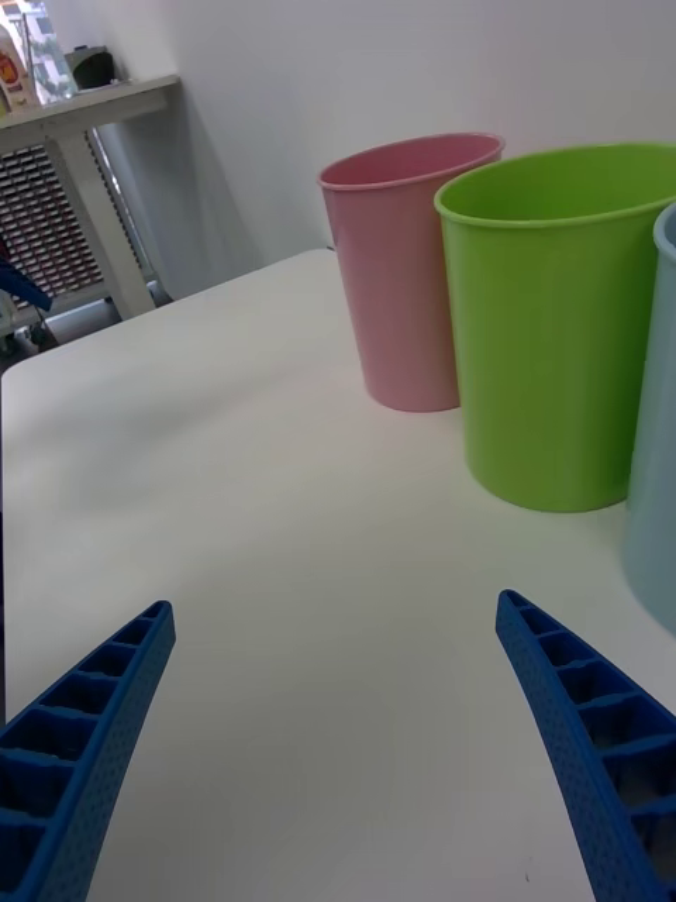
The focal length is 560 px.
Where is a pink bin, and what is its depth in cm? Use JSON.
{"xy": [409, 269], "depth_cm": 46.2}
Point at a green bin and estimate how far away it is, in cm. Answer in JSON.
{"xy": [556, 326], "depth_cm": 33.2}
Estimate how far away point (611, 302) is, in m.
0.32
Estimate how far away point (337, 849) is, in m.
0.28
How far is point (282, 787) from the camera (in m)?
0.31
